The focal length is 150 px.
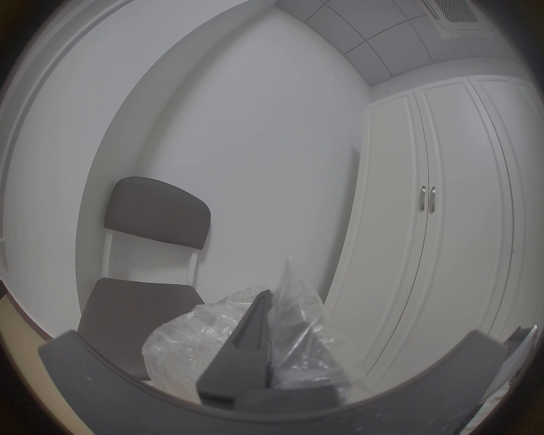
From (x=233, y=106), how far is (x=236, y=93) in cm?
9.1

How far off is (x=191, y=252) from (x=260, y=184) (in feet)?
1.462

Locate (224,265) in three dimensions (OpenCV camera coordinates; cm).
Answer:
(-23.0, 22.7, 66.5)

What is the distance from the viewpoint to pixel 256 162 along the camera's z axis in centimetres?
70.1

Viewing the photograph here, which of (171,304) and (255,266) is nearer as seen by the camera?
(171,304)

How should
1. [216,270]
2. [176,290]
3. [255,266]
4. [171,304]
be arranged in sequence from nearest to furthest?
[171,304] → [176,290] → [216,270] → [255,266]

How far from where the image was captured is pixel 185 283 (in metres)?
0.544

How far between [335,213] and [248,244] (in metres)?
0.659

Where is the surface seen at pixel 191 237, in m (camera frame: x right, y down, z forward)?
(-0.314, 0.075, 0.520)

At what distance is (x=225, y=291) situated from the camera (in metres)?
0.676

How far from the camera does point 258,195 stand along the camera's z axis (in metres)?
0.720

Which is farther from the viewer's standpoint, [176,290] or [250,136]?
[250,136]

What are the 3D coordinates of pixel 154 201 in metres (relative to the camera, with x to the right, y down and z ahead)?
(-0.403, -0.057, 0.417)

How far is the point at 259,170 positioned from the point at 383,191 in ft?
2.089

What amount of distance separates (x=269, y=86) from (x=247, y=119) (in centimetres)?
30.6

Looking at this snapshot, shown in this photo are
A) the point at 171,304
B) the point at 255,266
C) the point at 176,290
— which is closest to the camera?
the point at 171,304

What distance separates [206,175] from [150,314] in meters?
0.551

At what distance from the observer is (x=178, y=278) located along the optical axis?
0.556 m

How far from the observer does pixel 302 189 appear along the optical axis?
2.775 ft

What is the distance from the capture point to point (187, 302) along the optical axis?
1.357 feet

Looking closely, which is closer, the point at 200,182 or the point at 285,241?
the point at 200,182

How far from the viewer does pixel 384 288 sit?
502mm

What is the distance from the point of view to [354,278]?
642mm
